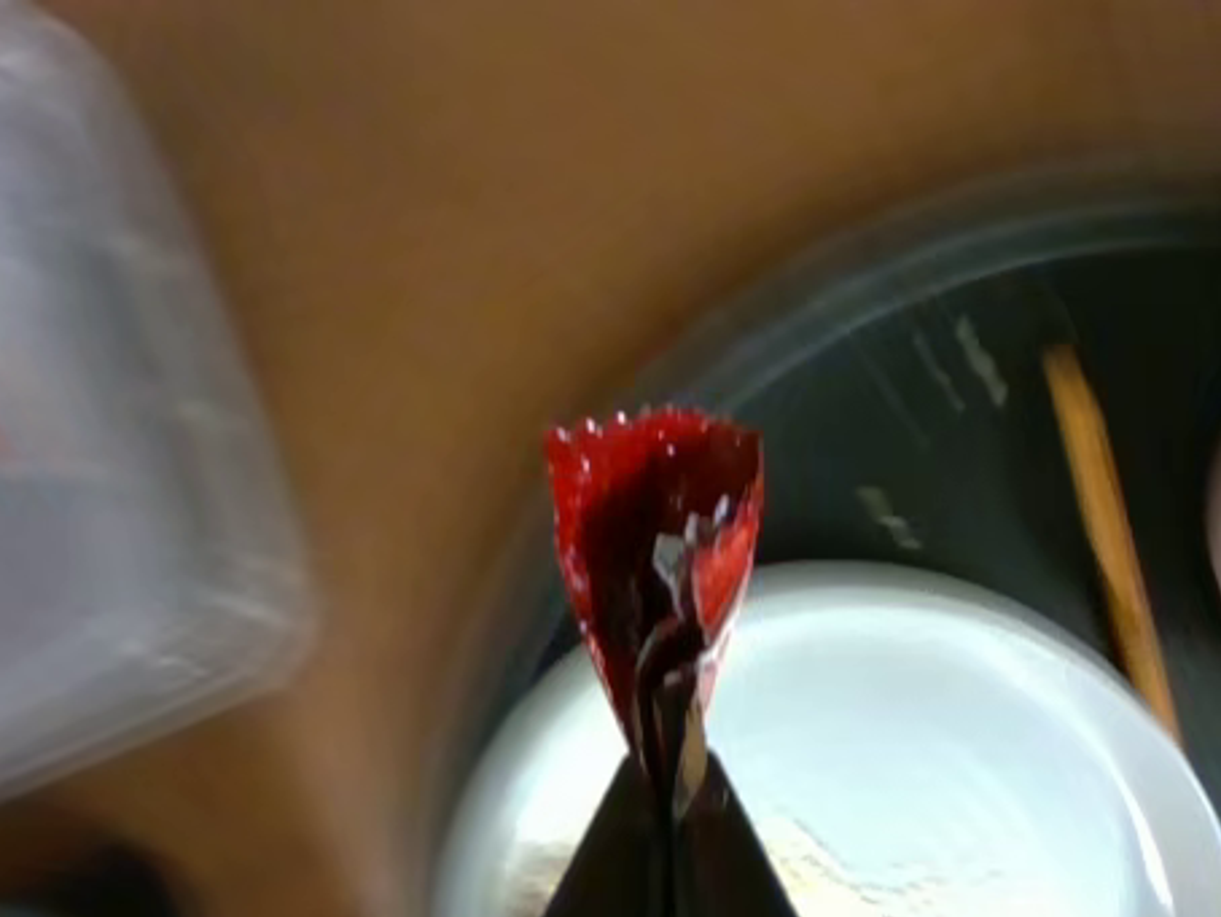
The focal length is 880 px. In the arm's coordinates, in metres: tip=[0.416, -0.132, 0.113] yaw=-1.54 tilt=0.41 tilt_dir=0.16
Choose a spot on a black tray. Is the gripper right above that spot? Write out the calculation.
Black tray: at (1190, 281)
Spot straight below the gripper: (704, 599)
Gap right in the picture ≈ 0.115 m
Gap up in the picture ≈ 0.077 m
Picture right, in the arm's axes = (cos(yaw), sin(yaw)) = (cos(-1.54), sin(-1.54)) = (0.031, -1.000)
Picture up, in the arm's axes = (-sin(yaw), cos(yaw)) = (1.000, 0.031)
Move = gap right · picture right + gap up · picture up = 0.115 · (0.031, -1.000) + 0.077 · (1.000, 0.031) = (0.081, -0.113) m
New position = tip + move = (0.416, -0.132) + (0.081, -0.113) = (0.497, -0.245) m
Length of the move = √(0.081² + (-0.113)²) = 0.139 m
Lined up (within 0.02 m)? 0.139 ≥ 0.02, so no
